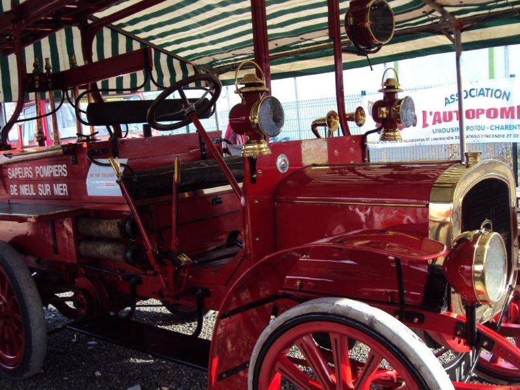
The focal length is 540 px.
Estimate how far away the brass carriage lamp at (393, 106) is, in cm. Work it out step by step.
Edge pixels: (392, 67), (384, 141)
Actual size ≈ 33.6 cm
Size in the image = sqrt((392 - 384)^2 + (141 - 67)^2) = 74 px
Distance = focal length * actual size / size in the image = 540 * 33.6 / 74 = 245.2 cm
